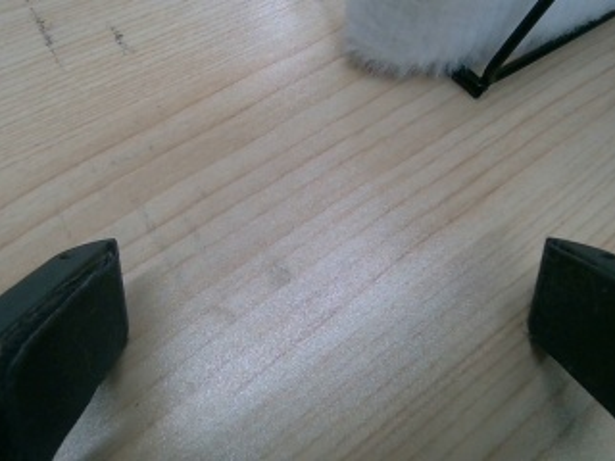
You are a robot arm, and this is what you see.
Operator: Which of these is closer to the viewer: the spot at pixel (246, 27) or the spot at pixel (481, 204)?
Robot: the spot at pixel (481, 204)
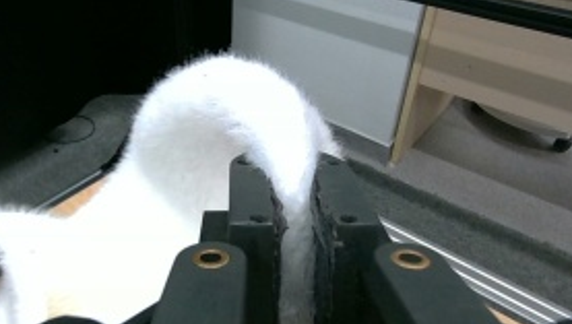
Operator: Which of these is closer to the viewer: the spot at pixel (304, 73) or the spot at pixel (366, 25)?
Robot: the spot at pixel (366, 25)
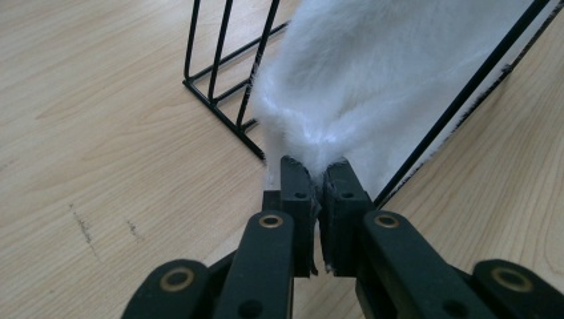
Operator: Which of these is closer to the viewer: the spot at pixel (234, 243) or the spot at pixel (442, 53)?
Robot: the spot at pixel (442, 53)
